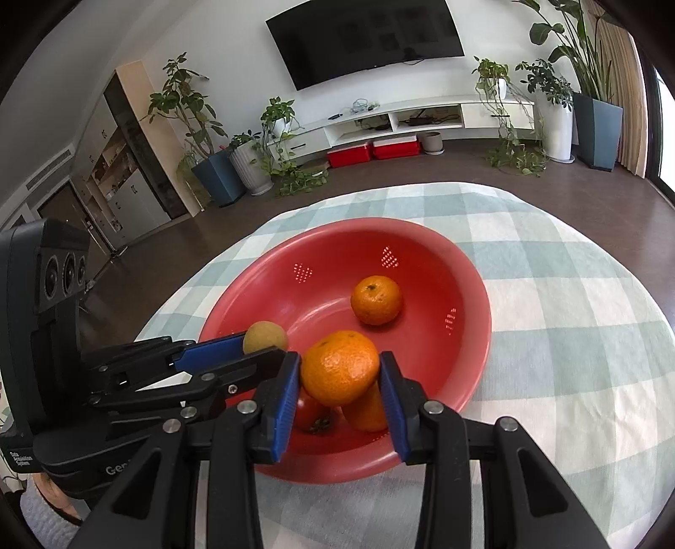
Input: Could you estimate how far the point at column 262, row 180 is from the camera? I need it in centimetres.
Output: Approximately 209.8 centimetres.
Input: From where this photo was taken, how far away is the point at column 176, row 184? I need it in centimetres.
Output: Approximately 238.4 centimetres.
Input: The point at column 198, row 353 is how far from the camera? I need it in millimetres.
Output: Approximately 141 millimetres.
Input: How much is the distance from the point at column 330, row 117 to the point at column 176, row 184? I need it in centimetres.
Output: Approximately 191.8 centimetres.
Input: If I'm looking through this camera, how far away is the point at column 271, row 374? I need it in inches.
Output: Approximately 5.3 inches.
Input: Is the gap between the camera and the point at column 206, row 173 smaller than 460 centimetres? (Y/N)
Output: Y.
